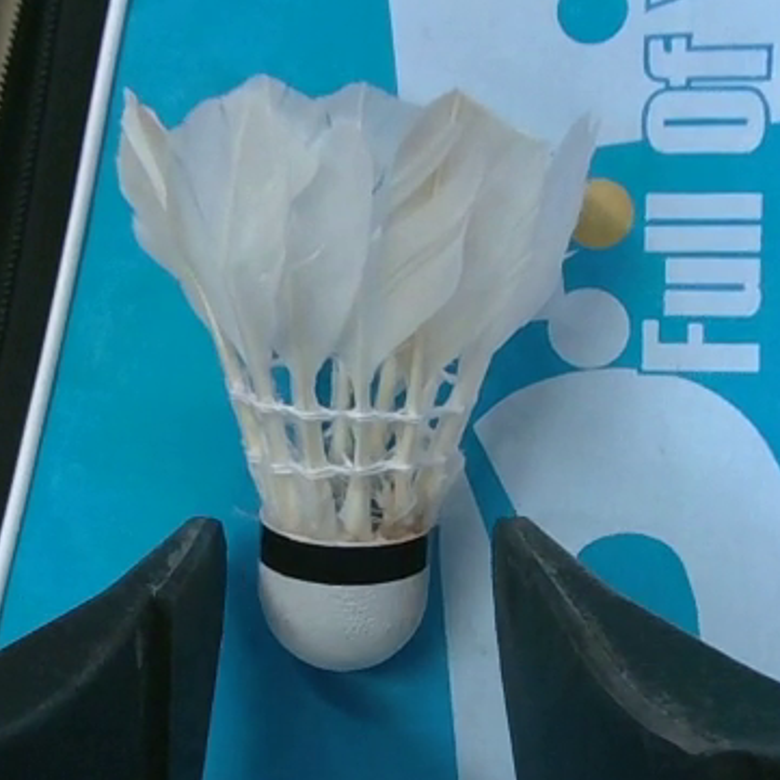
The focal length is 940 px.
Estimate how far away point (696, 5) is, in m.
0.152
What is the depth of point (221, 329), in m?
0.124
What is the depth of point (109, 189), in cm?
16.7
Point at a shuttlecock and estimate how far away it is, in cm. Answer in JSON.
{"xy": [353, 219], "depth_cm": 11.2}
